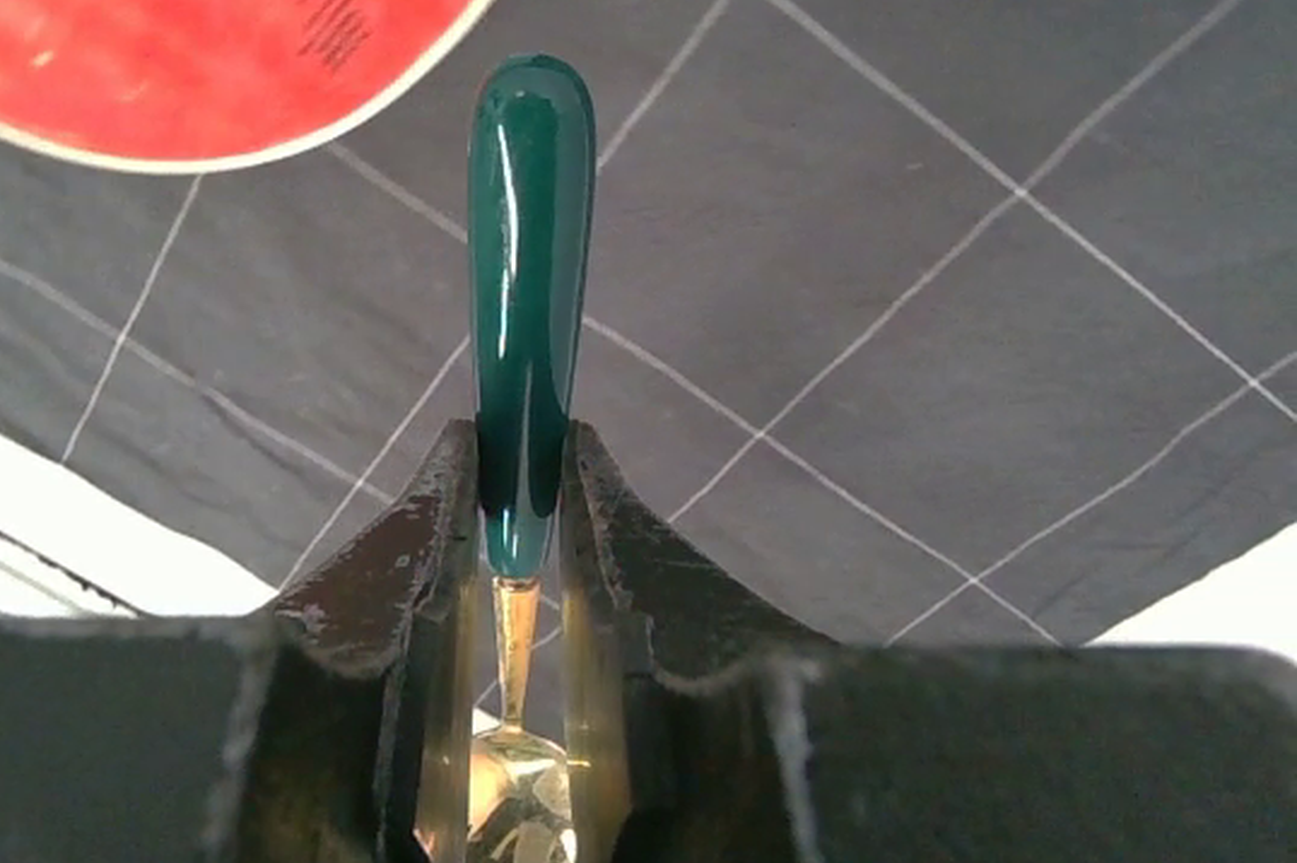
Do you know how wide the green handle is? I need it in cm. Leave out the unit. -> 1.4
